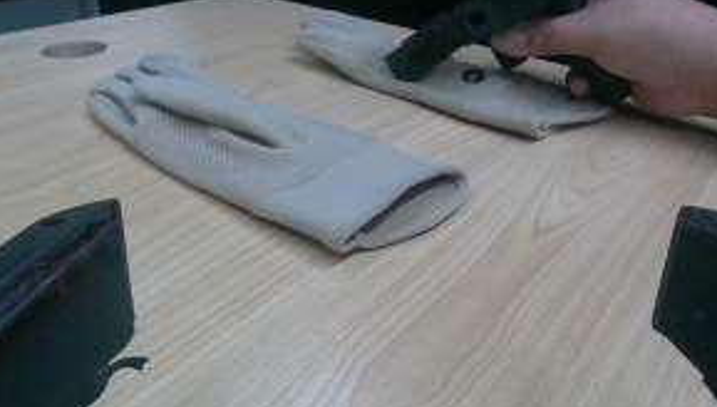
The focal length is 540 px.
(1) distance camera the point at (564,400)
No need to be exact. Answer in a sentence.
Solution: I'd estimate 6 inches.
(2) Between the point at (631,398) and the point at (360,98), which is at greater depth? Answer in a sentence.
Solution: That's the point at (360,98).
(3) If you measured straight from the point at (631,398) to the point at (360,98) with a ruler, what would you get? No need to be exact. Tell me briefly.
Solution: Roughly 10 inches in a straight line.
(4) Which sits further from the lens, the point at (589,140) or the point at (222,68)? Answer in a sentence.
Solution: It's the point at (222,68).
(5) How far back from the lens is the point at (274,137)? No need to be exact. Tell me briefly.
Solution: 11 inches, roughly.
